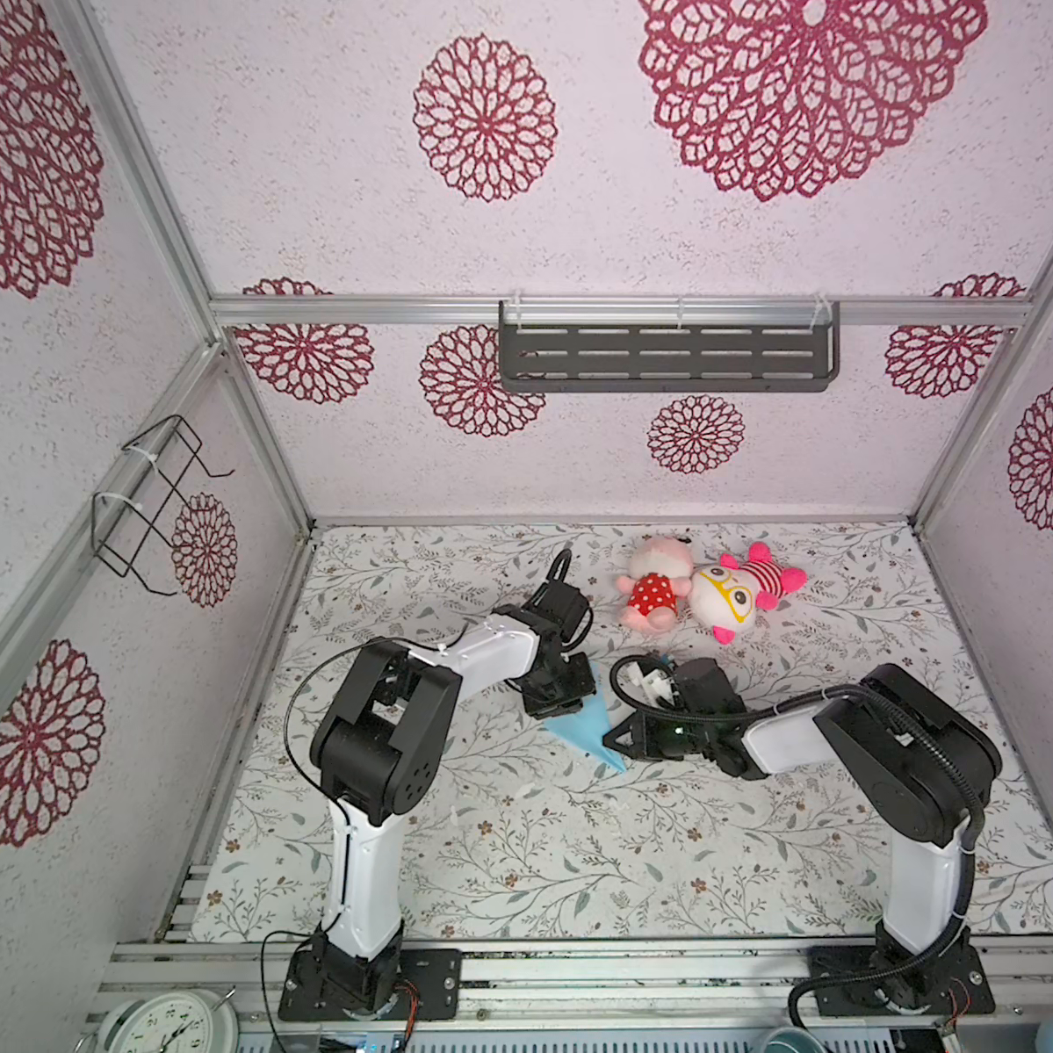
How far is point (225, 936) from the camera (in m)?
0.792
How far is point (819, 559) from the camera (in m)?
1.184
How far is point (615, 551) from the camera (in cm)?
119.5
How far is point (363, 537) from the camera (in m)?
1.217
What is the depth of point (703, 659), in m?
0.827
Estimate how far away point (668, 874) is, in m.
0.840
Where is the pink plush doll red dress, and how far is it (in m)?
(660, 568), 1.082 m
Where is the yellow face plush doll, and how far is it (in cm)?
(725, 595), 102.5 cm
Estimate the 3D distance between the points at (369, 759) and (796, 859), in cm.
59.3
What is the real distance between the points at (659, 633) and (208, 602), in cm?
69.6
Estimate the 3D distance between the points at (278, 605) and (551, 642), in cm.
66.6
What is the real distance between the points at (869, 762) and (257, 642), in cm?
99.5
